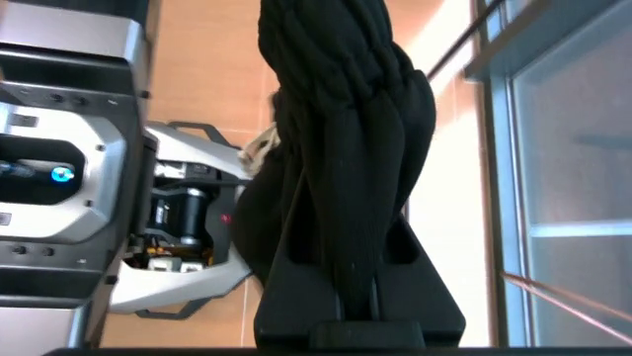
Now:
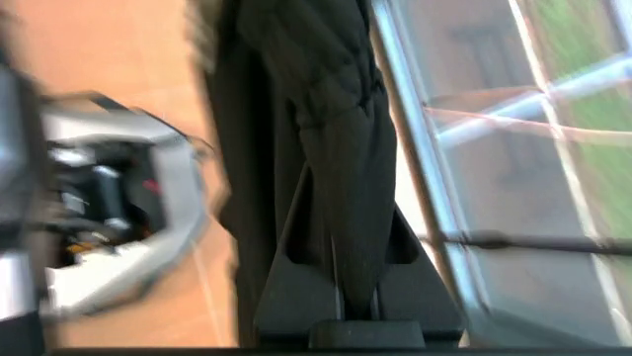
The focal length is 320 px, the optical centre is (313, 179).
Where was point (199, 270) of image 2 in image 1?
[244, 305]
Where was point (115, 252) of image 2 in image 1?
[180, 268]
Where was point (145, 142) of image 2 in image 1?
[234, 178]
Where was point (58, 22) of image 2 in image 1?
[204, 56]
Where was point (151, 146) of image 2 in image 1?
[238, 183]
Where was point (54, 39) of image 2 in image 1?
[196, 69]
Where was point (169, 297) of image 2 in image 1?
[210, 320]
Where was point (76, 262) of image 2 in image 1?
[148, 267]
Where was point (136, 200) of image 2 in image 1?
[211, 228]
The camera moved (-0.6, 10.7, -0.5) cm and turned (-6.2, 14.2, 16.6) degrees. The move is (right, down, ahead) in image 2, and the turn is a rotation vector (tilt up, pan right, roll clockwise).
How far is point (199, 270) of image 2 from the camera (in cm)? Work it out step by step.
In image 1: (244, 305)
Lens distortion: small
Corrected for the turn = (244, 305) rotated by (6.2, -14.2, -16.6) degrees = (197, 301)
Shift in y = 301 − 270 = 31 px
Pixels from centre = 301 − 179 = 122 px
Depth = (focal length × move down − pixels from centre × move ahead) ÷ shift = (320 × 10.7 − 122 × (-0.5)) ÷ 31 = (3424 − (-61)) ÷ 31 = 3485 ÷ 31 = 112.4 cm
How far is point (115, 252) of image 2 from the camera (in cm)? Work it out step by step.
In image 1: (180, 268)
Lens distortion: small
Corrected for the turn = (180, 268) rotated by (6.2, -14.2, -16.6) degrees = (113, 291)
Shift in y = 291 − 252 = 39 px
Pixels from centre = 291 − 179 = 112 px
Depth = (focal length × move down − pixels from centre × move ahead) ÷ shift = (320 × 10.7 − 112 × (-0.5)) ÷ 39 = (3424 − (-56)) ÷ 39 = 3480 ÷ 39 = 89.2 cm
